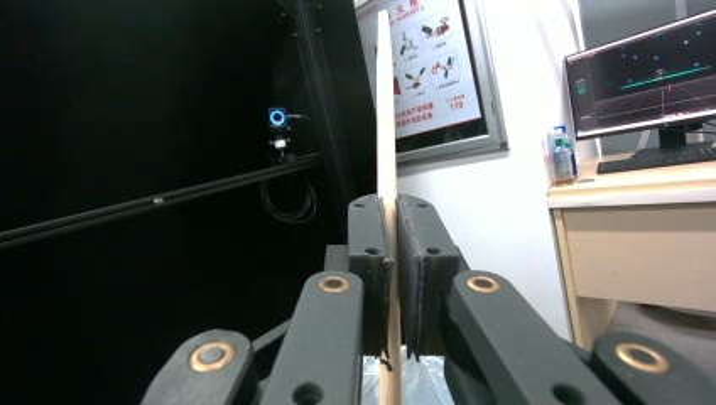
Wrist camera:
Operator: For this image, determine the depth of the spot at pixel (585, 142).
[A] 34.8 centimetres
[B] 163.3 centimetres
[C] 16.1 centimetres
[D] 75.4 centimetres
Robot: [B] 163.3 centimetres
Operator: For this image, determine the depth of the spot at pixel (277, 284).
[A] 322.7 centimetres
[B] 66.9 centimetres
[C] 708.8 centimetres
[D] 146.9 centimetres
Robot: [D] 146.9 centimetres
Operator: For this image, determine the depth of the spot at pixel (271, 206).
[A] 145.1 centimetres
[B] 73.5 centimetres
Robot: [A] 145.1 centimetres
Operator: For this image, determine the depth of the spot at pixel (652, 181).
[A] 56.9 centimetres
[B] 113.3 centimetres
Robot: [B] 113.3 centimetres
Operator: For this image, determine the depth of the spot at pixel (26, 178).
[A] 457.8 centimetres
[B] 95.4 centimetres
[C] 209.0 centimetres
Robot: [B] 95.4 centimetres
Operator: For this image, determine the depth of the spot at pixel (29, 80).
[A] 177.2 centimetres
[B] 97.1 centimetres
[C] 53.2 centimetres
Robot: [B] 97.1 centimetres
